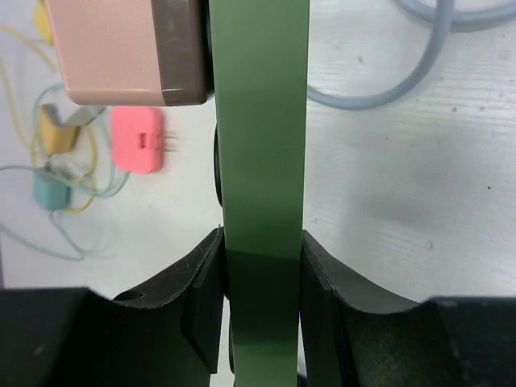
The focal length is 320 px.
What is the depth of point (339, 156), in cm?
22.2
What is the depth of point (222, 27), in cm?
8.8
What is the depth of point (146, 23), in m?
0.09
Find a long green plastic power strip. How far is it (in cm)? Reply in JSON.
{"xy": [259, 35], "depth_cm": 8.9}
